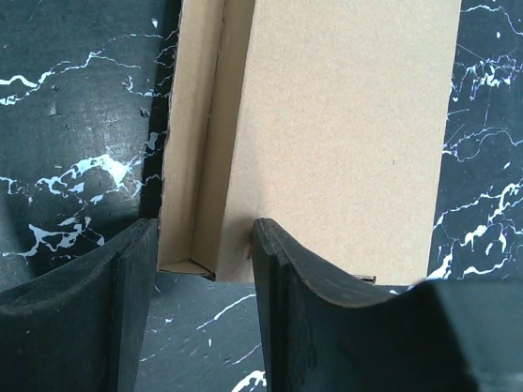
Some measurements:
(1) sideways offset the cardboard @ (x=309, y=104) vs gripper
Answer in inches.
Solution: 1.8 in to the right
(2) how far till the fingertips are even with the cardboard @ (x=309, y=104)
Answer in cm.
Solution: 4.5 cm
